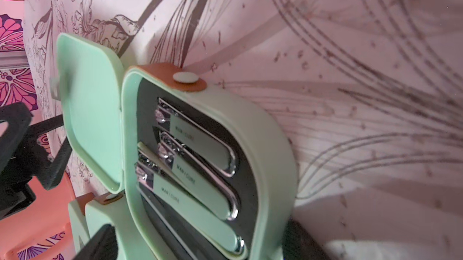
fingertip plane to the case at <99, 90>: 10.9 cm.
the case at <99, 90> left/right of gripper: Left.
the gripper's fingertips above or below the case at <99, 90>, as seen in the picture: Below.
